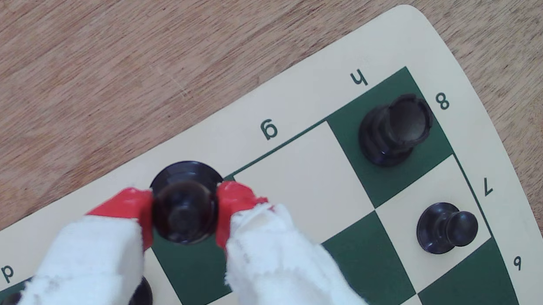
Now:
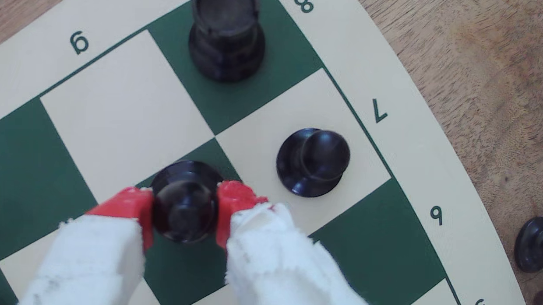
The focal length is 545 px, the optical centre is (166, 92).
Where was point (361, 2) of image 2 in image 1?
[481, 99]
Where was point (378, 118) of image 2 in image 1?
[486, 193]
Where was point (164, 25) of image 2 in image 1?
[339, 117]
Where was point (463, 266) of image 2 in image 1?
[530, 299]
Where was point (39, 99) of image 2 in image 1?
[232, 177]
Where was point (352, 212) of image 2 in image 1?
[464, 263]
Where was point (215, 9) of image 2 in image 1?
[401, 124]
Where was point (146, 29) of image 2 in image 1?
[326, 120]
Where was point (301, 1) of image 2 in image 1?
[441, 100]
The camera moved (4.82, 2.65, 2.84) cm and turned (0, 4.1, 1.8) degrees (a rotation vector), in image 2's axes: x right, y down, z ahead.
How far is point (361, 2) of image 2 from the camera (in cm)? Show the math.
Match in image 1: (481, 99)
Lens distortion: too large to triangulate
Estimated depth ≈ 15.2 cm
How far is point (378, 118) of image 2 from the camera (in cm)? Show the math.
Match in image 1: (486, 193)
Lens distortion: too large to triangulate
Estimated depth ≈ 14.3 cm
